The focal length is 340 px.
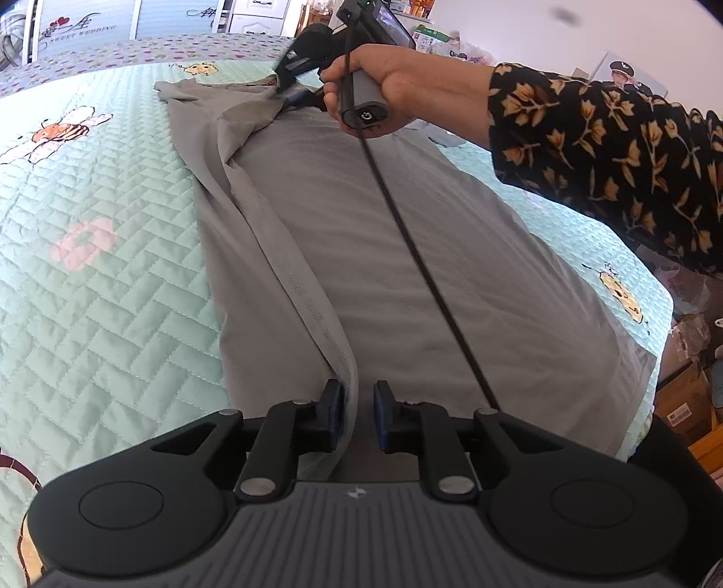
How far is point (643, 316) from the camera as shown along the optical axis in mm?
352

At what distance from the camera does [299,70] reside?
0.308 metres

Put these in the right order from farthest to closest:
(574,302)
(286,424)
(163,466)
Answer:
(574,302) > (286,424) > (163,466)

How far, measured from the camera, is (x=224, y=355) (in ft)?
0.488

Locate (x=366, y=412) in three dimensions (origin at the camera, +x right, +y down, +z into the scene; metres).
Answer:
(0.005, 0.048, 0.151)

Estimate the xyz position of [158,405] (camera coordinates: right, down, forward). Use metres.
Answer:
(-0.087, 0.044, 0.127)

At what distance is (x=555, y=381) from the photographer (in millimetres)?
209

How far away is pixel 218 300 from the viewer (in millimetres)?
168

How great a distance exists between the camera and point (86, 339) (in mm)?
131

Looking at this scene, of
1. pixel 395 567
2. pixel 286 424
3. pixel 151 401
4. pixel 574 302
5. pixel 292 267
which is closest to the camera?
pixel 395 567

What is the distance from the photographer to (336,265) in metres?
0.217

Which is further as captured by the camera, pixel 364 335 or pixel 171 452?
pixel 364 335

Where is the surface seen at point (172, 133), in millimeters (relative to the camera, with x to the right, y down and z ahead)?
(-186, -176, 273)

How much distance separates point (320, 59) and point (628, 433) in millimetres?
459

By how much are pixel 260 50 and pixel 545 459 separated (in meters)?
1.096

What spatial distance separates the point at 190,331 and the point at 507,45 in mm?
2290

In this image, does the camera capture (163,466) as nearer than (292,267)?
Yes

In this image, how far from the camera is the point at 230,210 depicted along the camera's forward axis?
207 mm

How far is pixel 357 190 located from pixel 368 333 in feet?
0.488

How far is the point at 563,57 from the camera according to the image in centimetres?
121.6

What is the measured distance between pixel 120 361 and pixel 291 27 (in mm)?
4877

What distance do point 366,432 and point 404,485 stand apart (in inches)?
3.32
